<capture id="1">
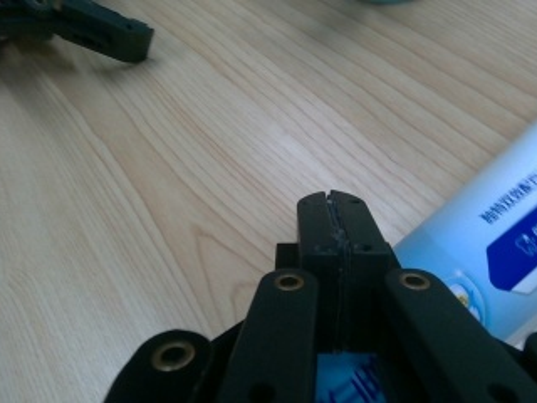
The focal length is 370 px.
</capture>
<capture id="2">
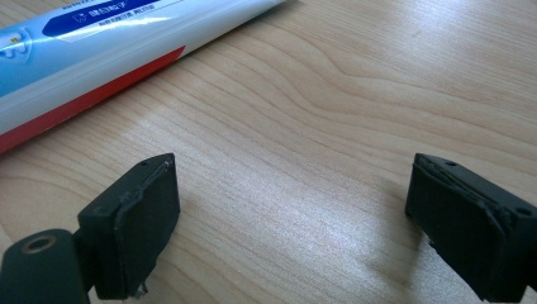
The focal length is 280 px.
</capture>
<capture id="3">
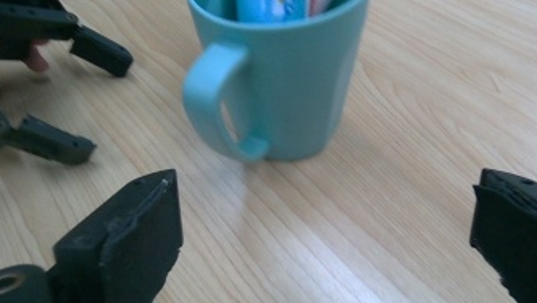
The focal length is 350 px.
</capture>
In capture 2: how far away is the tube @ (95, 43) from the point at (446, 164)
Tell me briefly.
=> 129 mm
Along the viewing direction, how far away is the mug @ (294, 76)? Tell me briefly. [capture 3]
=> It's roughly 162 mm from the lens.
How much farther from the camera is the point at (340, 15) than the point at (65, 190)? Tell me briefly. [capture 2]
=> By about 47 mm.
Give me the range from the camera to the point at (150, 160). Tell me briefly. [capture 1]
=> The camera is 174 mm from the point at (150, 160).
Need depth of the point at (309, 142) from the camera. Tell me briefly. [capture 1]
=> Estimated at 154 mm.
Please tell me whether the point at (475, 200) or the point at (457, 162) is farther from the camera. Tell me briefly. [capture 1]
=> The farther one is the point at (457, 162).
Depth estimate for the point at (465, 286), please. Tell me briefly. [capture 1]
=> Estimated at 85 mm.
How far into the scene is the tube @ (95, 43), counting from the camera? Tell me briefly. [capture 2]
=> It's 107 mm away.
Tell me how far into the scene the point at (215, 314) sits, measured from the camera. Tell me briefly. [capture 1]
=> About 135 mm.
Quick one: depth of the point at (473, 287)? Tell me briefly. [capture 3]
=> 164 mm from the camera.
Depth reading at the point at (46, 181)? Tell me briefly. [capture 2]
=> The point at (46, 181) sits about 108 mm away.
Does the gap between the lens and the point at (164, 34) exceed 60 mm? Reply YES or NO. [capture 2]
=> YES
